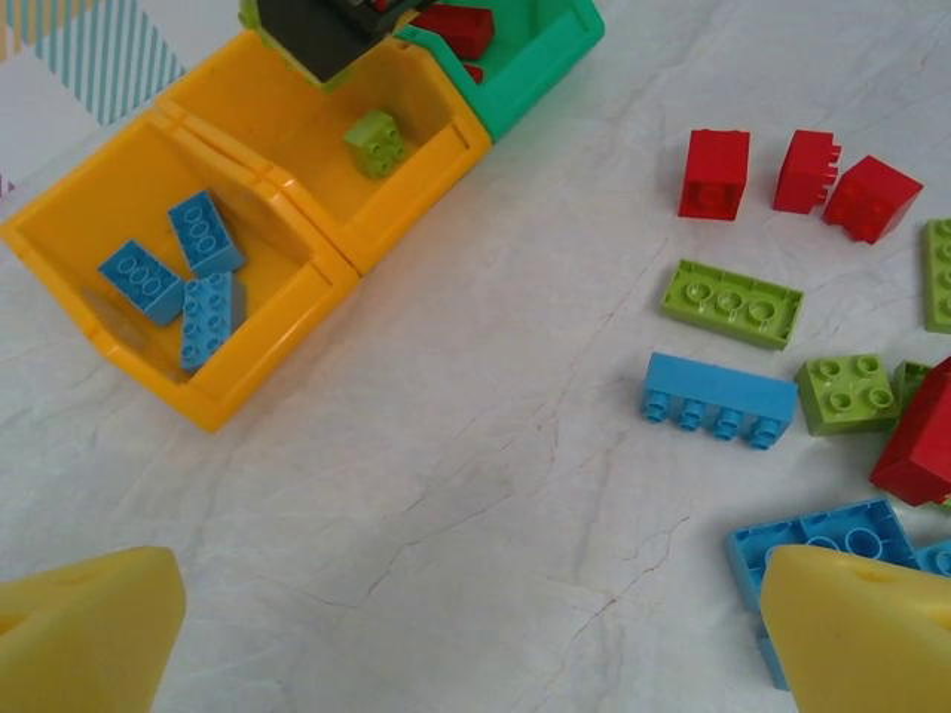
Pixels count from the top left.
Compared with the lime brick near <847, 397>, does the long blue brick near <867, 528> have more room between it and the photo's top edge?
yes

For a grab at the centre of this view, which way should the robot correct to get the long blue brick near <867, 528>, left or right?
right

Suppose the picture is drawn on a screen starting at its bottom row. Which shows up first, the long blue brick near <867, 528> or the lime brick near <847, 397>?
the long blue brick

